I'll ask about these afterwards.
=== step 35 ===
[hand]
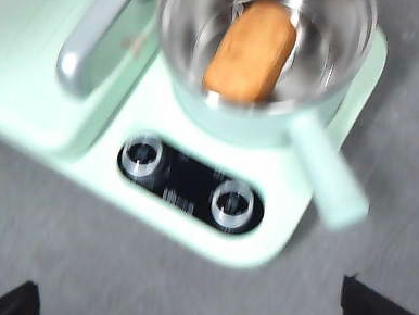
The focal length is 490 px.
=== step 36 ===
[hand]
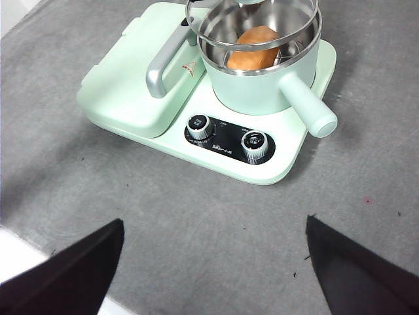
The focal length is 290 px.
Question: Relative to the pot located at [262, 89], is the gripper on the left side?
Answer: yes

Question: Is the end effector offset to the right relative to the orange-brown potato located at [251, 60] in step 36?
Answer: no

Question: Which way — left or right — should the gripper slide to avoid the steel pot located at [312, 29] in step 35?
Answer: left

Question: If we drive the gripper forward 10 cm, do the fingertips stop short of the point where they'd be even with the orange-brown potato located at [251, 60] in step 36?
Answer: yes

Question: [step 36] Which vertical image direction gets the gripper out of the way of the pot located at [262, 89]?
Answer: down

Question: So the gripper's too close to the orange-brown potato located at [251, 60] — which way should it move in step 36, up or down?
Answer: down

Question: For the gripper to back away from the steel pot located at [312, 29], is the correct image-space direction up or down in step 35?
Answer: down

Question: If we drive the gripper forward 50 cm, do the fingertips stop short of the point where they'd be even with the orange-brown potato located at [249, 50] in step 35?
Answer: no

